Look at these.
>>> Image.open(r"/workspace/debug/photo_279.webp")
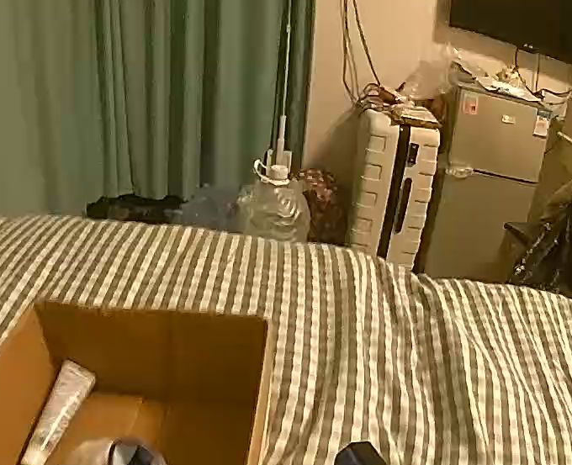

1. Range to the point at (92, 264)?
0.646 m
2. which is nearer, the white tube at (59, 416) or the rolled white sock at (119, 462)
the rolled white sock
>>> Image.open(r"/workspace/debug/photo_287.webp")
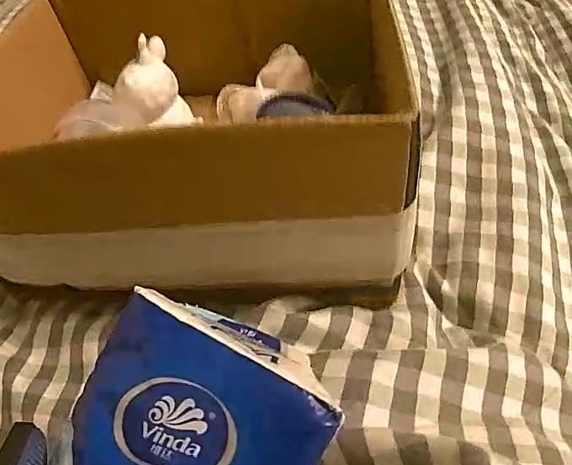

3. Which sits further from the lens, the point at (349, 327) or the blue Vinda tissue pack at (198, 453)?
the point at (349, 327)
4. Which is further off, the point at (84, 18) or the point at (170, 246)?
the point at (84, 18)
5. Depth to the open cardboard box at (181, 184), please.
0.176 m
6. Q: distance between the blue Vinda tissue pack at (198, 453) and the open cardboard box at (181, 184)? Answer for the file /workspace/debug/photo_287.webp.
0.108 m
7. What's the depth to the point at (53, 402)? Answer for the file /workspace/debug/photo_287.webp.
0.191 m
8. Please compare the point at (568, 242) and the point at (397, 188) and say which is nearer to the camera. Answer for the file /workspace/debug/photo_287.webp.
the point at (397, 188)
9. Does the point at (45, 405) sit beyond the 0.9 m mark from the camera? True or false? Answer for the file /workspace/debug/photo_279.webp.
false
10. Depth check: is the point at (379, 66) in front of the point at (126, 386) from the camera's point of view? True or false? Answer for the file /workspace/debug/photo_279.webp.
false
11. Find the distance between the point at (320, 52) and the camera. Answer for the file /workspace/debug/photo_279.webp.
1.921 m
